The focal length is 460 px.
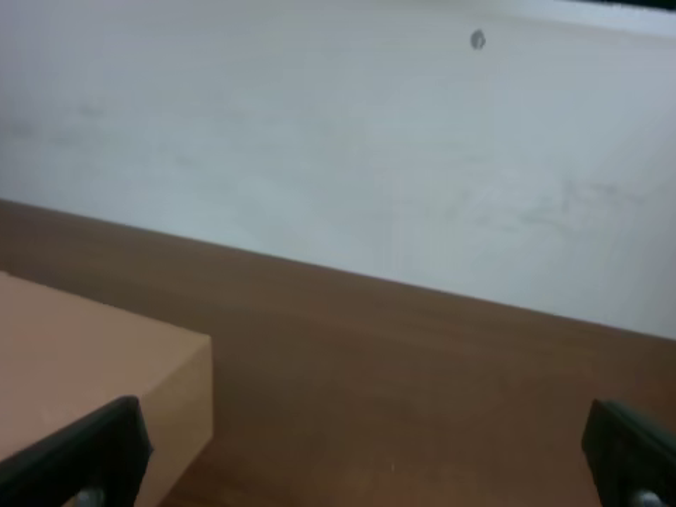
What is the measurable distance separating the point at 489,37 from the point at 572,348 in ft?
1.287

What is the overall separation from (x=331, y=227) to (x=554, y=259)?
312mm

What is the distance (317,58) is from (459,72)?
0.589 ft

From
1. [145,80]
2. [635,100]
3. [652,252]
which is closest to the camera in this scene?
[635,100]

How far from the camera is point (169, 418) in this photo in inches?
12.25

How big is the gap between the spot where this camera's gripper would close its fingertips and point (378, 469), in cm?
30.4

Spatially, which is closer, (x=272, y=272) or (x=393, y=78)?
(x=393, y=78)

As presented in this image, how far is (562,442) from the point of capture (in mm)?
407

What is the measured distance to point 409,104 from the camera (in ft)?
1.883

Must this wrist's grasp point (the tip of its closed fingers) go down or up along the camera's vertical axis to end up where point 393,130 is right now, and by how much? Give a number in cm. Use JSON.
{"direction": "up", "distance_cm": 19.5}

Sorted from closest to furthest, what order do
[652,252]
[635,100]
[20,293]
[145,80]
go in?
[20,293] → [635,100] → [652,252] → [145,80]

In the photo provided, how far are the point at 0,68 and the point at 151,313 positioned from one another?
0.475m

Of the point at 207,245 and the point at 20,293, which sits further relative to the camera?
the point at 207,245

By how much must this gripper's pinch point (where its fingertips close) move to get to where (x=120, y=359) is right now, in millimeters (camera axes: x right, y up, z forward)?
(-146, -34, 209)

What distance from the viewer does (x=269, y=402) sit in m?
0.420

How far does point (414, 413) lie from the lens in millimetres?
426

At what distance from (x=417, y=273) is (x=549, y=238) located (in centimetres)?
18.7

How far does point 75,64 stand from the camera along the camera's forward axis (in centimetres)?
66.8

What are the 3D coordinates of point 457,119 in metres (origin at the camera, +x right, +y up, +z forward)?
(0.150, 0.169, 0.565)

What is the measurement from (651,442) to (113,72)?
2.455ft

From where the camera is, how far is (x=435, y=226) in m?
0.626

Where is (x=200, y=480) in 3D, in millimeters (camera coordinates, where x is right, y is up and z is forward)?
(-100, -167, 341)

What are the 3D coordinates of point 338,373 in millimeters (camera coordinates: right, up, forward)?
(2, -123, 467)

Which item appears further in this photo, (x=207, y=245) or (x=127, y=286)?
(x=207, y=245)

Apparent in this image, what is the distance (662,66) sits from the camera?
0.487 meters

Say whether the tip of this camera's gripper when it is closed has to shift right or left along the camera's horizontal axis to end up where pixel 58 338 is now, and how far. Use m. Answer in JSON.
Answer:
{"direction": "left", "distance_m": 0.192}

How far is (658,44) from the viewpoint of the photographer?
1.576 ft
